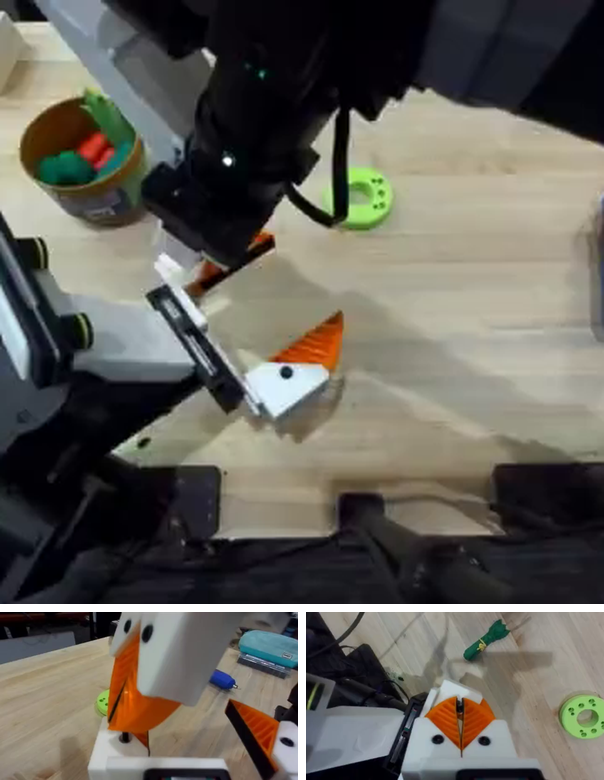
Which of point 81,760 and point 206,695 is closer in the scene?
point 81,760

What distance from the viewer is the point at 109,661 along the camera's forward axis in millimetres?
586

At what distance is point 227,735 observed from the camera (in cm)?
38.8

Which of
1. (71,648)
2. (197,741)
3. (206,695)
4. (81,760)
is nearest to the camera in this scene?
(81,760)

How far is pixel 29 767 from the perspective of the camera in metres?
0.274

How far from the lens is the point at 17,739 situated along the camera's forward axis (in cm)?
31.0

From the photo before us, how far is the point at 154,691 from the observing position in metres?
0.093

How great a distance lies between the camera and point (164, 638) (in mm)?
87

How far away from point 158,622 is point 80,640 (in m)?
3.152

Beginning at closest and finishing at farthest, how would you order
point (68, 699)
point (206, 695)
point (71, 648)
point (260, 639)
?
point (68, 699) → point (206, 695) → point (71, 648) → point (260, 639)

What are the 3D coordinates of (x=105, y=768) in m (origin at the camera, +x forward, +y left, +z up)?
(0.095, 0.023, -0.040)

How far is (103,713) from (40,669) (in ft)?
0.874

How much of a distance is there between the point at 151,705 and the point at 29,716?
0.357m

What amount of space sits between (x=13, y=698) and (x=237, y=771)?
501mm

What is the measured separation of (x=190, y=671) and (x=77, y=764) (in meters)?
0.274

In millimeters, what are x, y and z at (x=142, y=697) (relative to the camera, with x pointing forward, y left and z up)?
(108, 3, 0)

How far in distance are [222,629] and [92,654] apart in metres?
0.592

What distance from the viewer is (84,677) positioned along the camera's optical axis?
1.623 ft

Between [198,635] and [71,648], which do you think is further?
[71,648]

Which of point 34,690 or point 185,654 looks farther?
point 34,690

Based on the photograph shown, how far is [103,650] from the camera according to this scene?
64.8 cm

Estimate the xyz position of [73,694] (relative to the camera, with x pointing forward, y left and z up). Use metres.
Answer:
(0.429, 0.187, 0.008)

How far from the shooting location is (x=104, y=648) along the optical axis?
2.170ft
